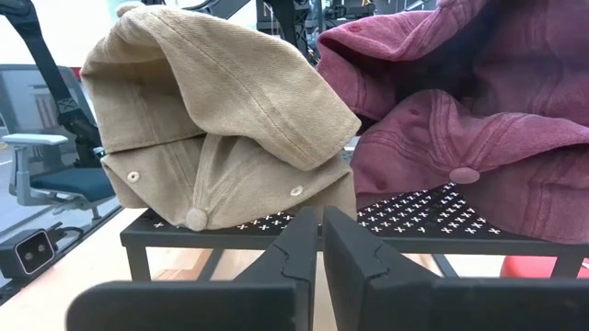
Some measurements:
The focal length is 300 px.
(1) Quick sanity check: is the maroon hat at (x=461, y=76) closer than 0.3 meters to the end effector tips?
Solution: yep
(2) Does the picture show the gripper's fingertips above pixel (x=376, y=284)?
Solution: yep
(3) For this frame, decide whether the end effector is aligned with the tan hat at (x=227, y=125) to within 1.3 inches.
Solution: nope
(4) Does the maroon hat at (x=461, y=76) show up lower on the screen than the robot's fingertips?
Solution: nope
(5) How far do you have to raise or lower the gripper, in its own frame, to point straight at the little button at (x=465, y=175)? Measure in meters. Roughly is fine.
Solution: down: 0.03
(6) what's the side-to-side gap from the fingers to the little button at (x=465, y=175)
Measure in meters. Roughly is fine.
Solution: right: 0.12
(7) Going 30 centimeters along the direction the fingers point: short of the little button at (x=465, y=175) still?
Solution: nope
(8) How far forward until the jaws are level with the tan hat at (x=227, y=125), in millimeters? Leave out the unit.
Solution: 91
